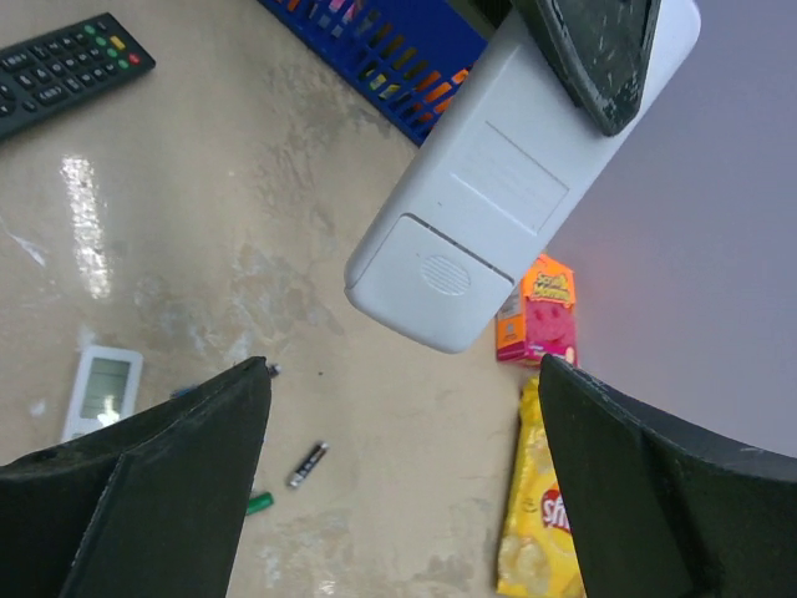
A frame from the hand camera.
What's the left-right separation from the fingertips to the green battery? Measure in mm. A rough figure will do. Left by 106 millimetres.
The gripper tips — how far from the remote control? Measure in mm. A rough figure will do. 348 millimetres.
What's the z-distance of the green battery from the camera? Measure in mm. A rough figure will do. 357 millimetres.
